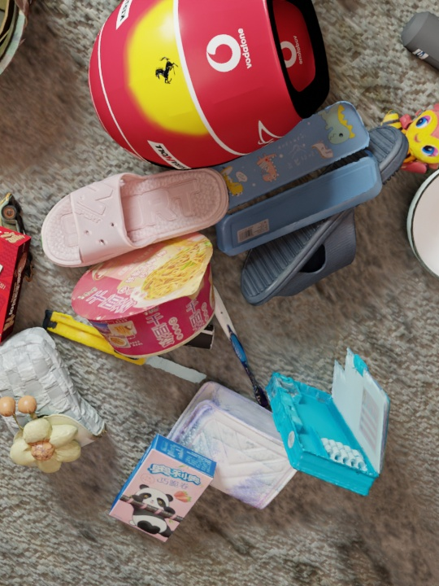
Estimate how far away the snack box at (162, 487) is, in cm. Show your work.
Edge pixels: (189, 449), (138, 529)
Actual size ≈ 12.5 cm
Size in the image = √((189 − 138)² + (529 − 449)²) = 95 px
Focal length ≈ 750 px
Depth = focal length × actual size ÷ size in the image = 750 × 12.5 ÷ 95 = 98.7 cm
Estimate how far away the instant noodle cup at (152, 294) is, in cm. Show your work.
Edge pixels: (71, 294), (214, 294)
Actual size ≈ 17.0 cm
Size in the image = 214 − 71 = 143 px
Depth = focal length × actual size ÷ size in the image = 750 × 17.0 ÷ 143 = 89.2 cm
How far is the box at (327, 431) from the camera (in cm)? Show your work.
Edge pixels: (348, 349), (348, 489)
Actual size ≈ 16.5 cm
Size in the image = 489 − 349 = 140 px
Depth = focal length × actual size ÷ size in the image = 750 × 16.5 ÷ 140 = 88.4 cm
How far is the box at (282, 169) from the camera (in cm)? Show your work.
Edge pixels: (216, 237), (377, 162)
Actual size ≈ 20.7 cm
Size in the image = √((377 − 216)² + (237 − 162)²) = 178 px
Depth = focal length × actual size ÷ size in the image = 750 × 20.7 ÷ 178 = 87.2 cm
